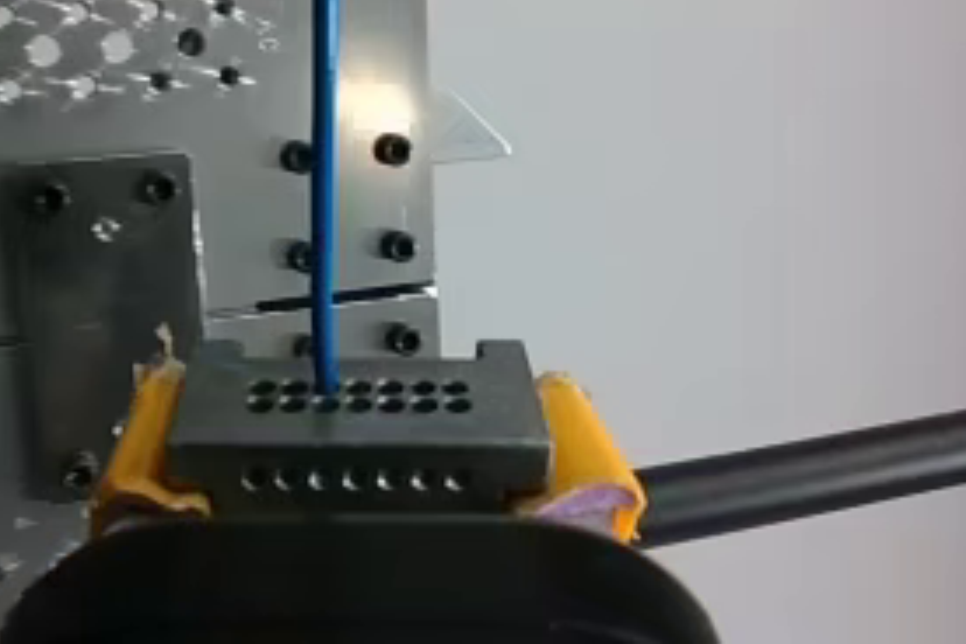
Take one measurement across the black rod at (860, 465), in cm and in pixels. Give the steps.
True size ≈ 2.7 cm
Edge pixels: (854, 433), (867, 501)
Size in the image = √((867 − 854)² + (501 − 433)²) = 69 px
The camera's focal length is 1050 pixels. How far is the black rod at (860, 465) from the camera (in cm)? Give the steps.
Depth = focal length × true size ÷ size in the image = 1050 × 2.7 ÷ 69 = 41.1 cm
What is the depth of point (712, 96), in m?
0.380
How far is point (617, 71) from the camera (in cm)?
36.8
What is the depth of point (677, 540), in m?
0.407
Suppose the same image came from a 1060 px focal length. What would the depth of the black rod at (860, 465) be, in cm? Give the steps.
Depth = focal length × true size ÷ size in the image = 1060 × 2.7 ÷ 69 = 41.5 cm
